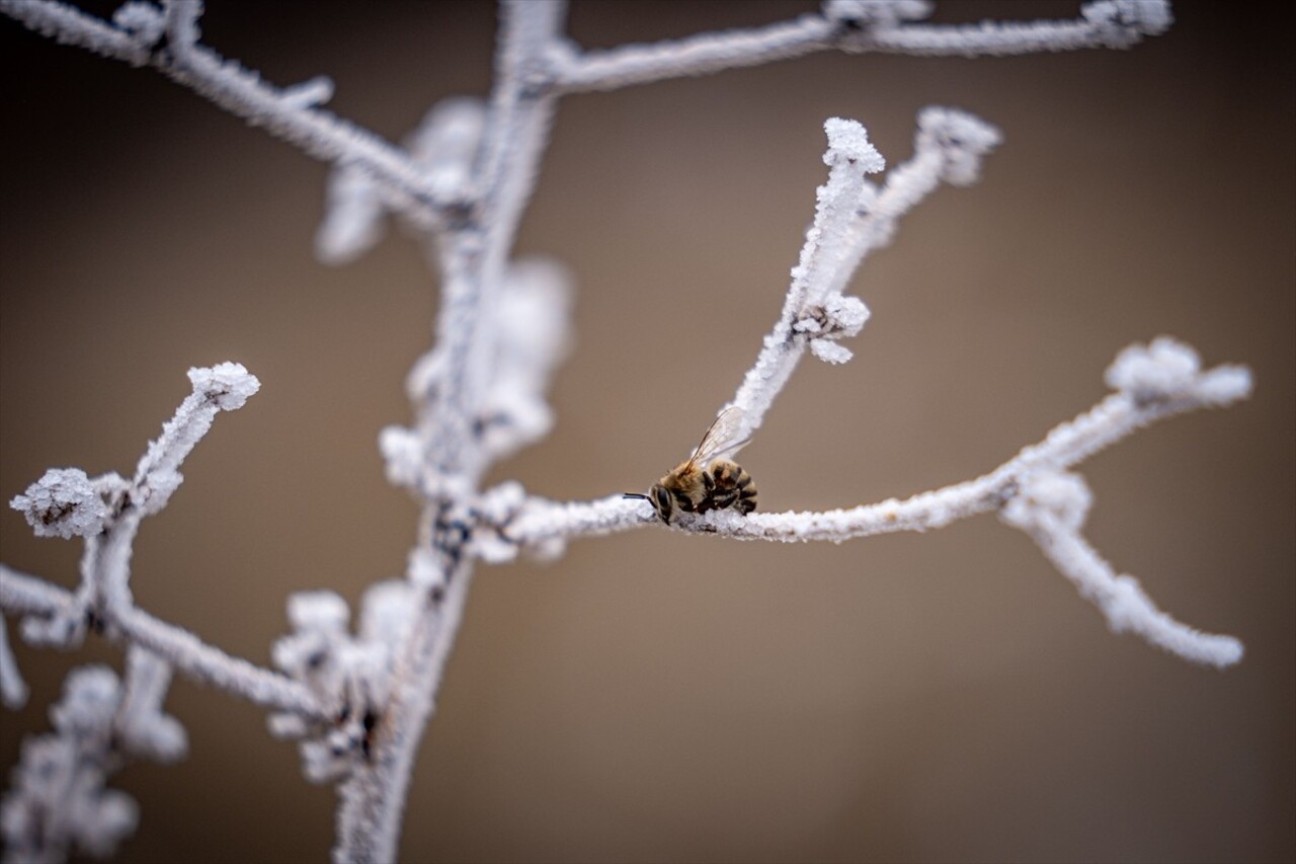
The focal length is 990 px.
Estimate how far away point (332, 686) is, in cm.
11.3
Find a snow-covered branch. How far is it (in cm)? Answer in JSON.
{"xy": [1003, 492], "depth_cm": 9.6}
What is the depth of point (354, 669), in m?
0.113
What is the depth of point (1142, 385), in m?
0.089
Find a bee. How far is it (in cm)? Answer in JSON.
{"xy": [707, 475], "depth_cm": 10.0}
